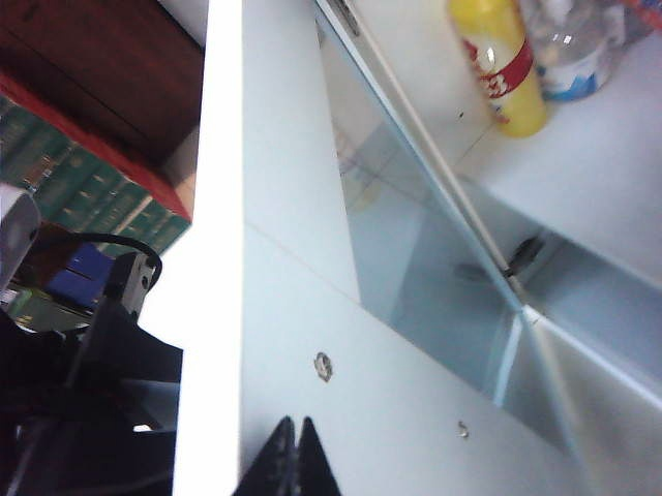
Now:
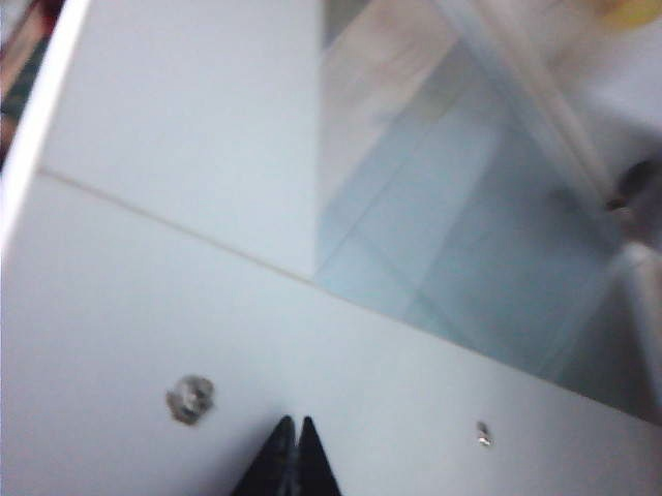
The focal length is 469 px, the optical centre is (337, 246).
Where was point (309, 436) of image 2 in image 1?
on the gripper
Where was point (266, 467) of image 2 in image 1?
on the gripper
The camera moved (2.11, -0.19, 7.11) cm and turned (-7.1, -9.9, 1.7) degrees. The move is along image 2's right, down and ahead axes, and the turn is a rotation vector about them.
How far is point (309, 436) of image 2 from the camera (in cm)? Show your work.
Match in image 1: it moves with the camera, so can't triangulate
Depth ≈ 8.8 cm
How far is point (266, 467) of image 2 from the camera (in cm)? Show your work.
Match in image 1: it moves with the camera, so can't triangulate
Depth ≈ 8.0 cm
